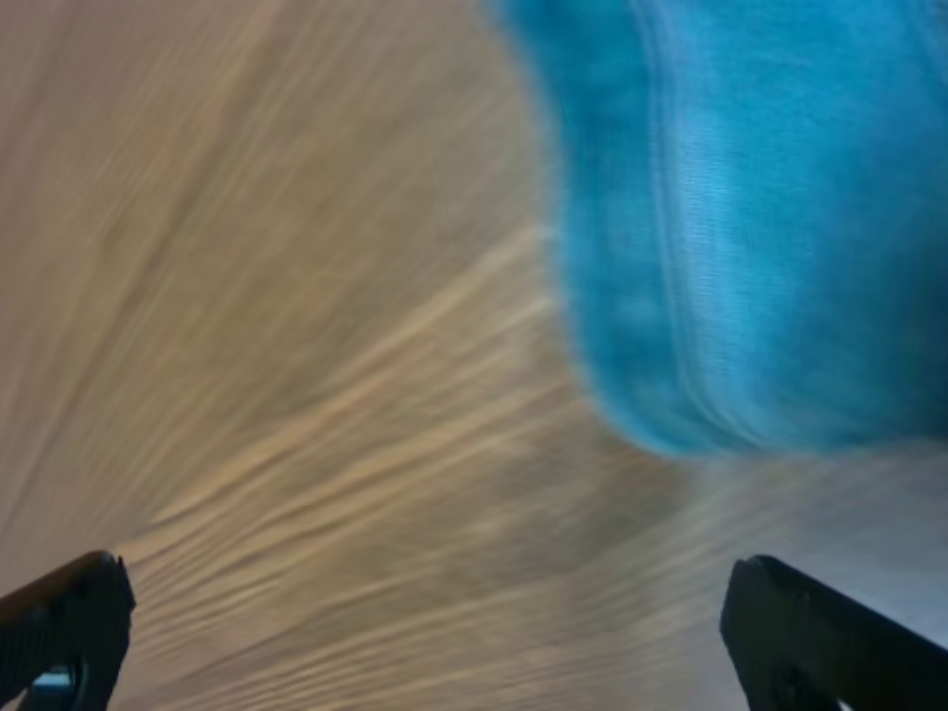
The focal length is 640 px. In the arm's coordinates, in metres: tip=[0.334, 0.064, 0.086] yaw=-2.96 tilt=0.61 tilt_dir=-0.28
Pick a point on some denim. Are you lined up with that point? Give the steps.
Denim: pixel (808, 247)
Where the gripper would land if it went straight down: (615, 431)
Offset right in the picture ≈ 0.042 m
Offset up in the picture ≈ 0.050 m
Picture right, in the arm's axes = (cos(yaw), sin(yaw)) = (cos(-2.96), sin(-2.96)) = (-0.984, -0.181)
Picture up, in the arm's axes = (-sin(yaw), cos(yaw)) = (0.181, -0.984)
Move = offset right × picture right + offset up × picture up = 0.042 × (-0.984, -0.181) + 0.050 × (0.181, -0.984) = (-0.032, -0.057) m
Goal = tip + move = (0.334, 0.064) + (-0.032, -0.057) = (0.302, 0.007) m
Distance to move = √((-0.032)² + (-0.057)²) = 0.065 m
Lined up (within 0.02 m)? 0.065 ≥ 0.02, so no
